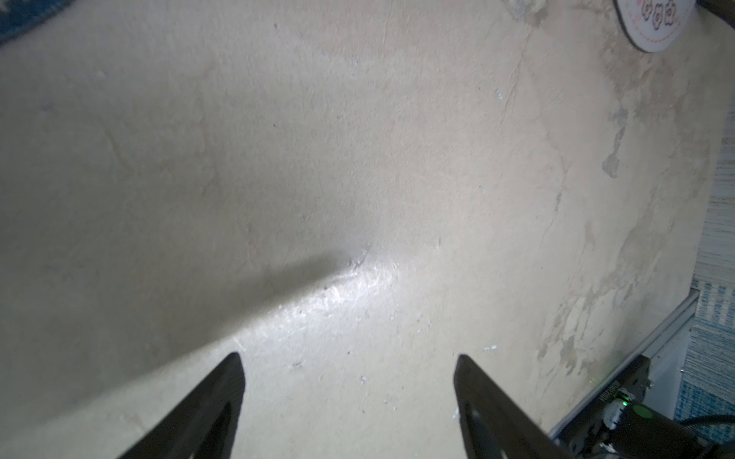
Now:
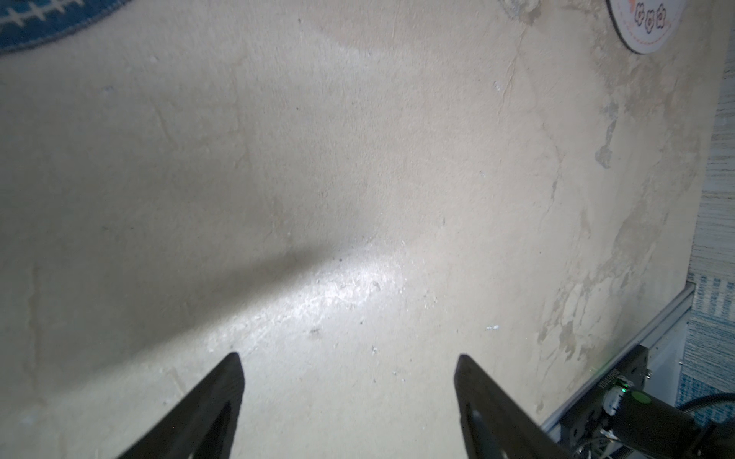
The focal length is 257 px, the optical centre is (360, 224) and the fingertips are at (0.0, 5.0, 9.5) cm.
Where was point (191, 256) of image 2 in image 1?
[153, 293]
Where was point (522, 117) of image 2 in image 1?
[525, 126]
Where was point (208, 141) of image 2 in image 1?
[170, 165]
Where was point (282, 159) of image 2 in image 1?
[257, 182]
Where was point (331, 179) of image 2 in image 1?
[314, 201]
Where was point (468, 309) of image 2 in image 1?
[465, 331]
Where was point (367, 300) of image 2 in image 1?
[355, 329]
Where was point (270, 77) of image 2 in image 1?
[242, 90]
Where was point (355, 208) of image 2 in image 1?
[341, 231]
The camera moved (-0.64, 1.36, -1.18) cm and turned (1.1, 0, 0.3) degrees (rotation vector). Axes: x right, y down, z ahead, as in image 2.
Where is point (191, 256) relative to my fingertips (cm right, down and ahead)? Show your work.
Match in image 1: (153, 293)
Lens distortion: small
With the camera's turn undone = (153, 293) rotated by (-1.1, 0, -0.3) degrees = (152, 299)
Disparity in y = 299 - 256 = 43 px
Pixels from centre = 299 - 224 = 75 px
Depth = (focal length × move down - pixels from centre × move ahead) / disparity = (257 × 1.36 - 75 × (-1.18)) / 43 = (349.52 - (-88.5)) / 43 = 438.02 / 43 = 10.2 cm
Right of the camera = (x - centre x) × depth / focal length = (191 - 360) × 10.2 / 257 = -6.7 cm
Down from the camera = (y - centre y) × depth / focal length = (256 - 224) × 10.2 / 257 = 1.3 cm
Offset = (right, down, depth) - fingertips = (-6.7, 1.3, 10.2) - (0.0, 5.0, 9.5) = (-6.7, -3.7, 0.7) cm
Would closing now pinch that exact spot? no
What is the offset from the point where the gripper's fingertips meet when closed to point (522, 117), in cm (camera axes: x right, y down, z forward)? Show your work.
Match in image 1: (525, 126)
Lens distortion: small
With the camera's turn undone = (525, 126) rotated by (-1.1, 0, -0.3) degrees = (523, 131)
Disparity in y = 131 - 117 = 14 px
Pixels from centre = 131 - 224 = -93 px
Depth = (focal length × move down - pixels from centre × move ahead) / disparity = (257 × 1.36 - (-93) × (-1.18)) / 14 = (349.52 - 109.74) / 14 = 239.78 / 14 = 17.1 cm
Right of the camera ≈ 10.8 cm
Down from the camera ≈ -6.7 cm
Offset = (right, down, depth) - fingertips = (10.8, -6.7, 17.1) - (0.0, 5.0, 9.5) = (10.8, -11.7, 7.6) cm
Would closing now pinch that exact spot? no
